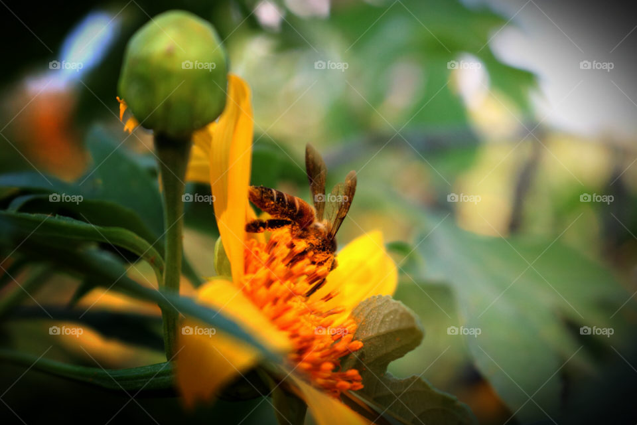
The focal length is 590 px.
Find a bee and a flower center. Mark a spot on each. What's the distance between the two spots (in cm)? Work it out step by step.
Bee: pixel (308, 214), depth ≈ 7.8 cm
Flower center: pixel (301, 315), depth ≈ 7.2 cm
Gap across the image ≈ 1.2 cm
Depth gap = 7.8 - 7.2 = 0.6 cm
Total distance = sqrt(gap across the image^2 + depth gap^2) = sqrt(1.2^2 + 0.6^2) = 1.3 cm
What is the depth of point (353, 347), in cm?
7.0
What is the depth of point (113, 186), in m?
0.081
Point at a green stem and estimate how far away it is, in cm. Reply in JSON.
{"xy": [172, 222], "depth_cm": 6.3}
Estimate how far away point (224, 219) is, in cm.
7.1
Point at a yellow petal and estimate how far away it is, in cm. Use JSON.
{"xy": [233, 170], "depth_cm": 7.0}
